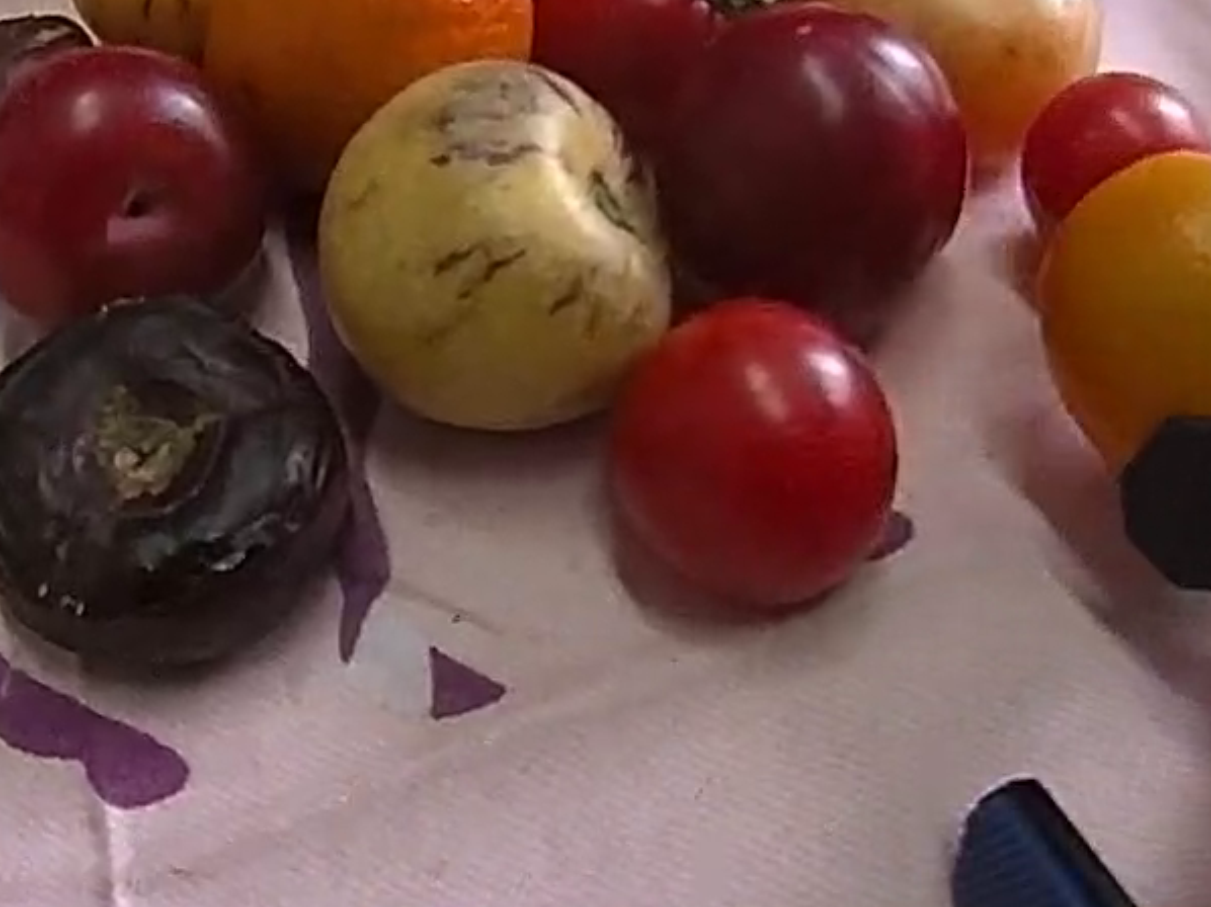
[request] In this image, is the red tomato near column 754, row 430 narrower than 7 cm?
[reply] yes
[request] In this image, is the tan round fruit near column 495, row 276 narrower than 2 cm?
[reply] no
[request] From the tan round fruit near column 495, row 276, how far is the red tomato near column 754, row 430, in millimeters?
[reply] 30 mm
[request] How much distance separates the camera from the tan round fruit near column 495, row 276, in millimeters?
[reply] 123 mm
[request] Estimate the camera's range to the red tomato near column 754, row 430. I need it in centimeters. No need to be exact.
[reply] 12 cm
